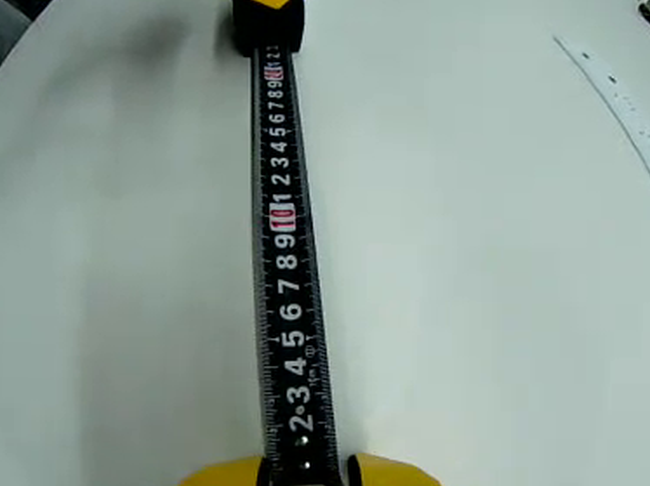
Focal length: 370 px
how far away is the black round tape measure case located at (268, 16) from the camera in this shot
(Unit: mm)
189mm.
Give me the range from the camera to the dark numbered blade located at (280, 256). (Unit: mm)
142mm.
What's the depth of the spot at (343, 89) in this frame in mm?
201mm.
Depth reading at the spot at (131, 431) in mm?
119mm.
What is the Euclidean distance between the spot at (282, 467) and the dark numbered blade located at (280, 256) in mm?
78mm.
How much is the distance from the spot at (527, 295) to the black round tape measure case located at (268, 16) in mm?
206mm.
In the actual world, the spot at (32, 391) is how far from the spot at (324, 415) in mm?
139mm.
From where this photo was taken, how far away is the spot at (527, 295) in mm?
148mm.
